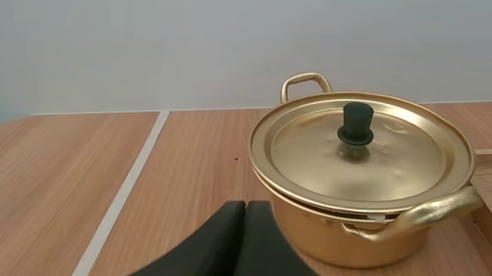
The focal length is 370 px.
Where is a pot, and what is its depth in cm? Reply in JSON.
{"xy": [360, 169], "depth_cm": 25.5}
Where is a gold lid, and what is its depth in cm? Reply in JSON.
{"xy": [417, 159], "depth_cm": 26.7}
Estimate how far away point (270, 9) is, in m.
0.429
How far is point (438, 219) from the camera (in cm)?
19.7
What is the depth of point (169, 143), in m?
0.427
